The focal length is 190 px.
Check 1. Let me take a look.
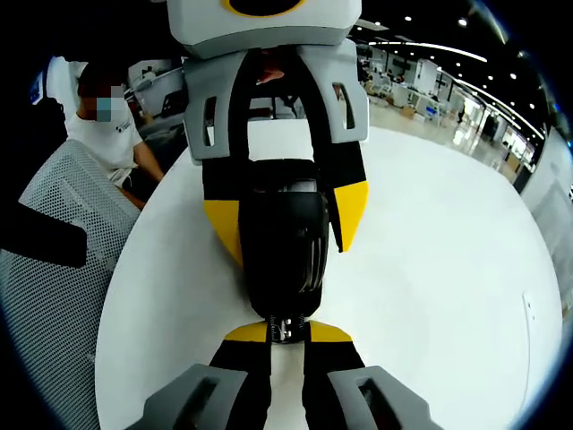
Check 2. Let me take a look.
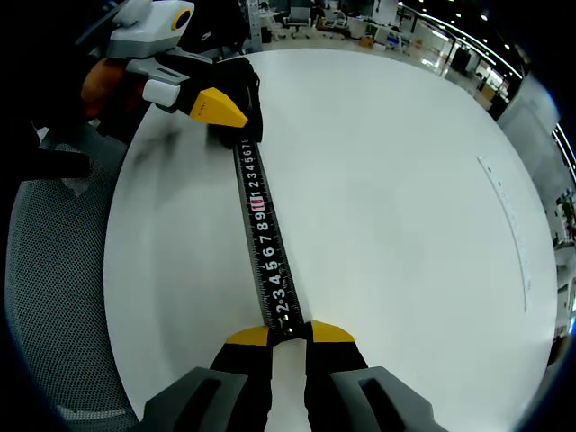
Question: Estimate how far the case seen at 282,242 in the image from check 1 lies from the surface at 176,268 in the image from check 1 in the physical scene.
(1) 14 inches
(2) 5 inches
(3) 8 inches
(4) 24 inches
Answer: (2) 5 inches

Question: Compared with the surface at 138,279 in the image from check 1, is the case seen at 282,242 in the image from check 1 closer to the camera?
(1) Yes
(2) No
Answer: (1) Yes

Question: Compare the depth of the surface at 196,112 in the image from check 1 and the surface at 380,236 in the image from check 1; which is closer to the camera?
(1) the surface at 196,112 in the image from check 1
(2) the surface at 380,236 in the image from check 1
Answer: (1) the surface at 196,112 in the image from check 1

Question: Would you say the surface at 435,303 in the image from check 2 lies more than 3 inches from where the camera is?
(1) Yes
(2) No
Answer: (1) Yes

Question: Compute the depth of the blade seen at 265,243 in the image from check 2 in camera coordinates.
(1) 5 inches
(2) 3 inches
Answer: (1) 5 inches

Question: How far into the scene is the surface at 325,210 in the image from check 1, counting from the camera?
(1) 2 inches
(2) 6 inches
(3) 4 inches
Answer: (3) 4 inches

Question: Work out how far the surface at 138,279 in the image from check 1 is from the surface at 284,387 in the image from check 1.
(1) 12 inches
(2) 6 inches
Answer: (2) 6 inches

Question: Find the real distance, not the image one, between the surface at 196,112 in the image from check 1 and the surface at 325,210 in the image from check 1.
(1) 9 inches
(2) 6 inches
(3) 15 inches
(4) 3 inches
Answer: (4) 3 inches

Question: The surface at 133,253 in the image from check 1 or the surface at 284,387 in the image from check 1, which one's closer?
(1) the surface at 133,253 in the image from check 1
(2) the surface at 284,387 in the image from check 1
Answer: (2) the surface at 284,387 in the image from check 1

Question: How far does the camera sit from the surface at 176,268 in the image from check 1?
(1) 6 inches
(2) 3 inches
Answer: (1) 6 inches

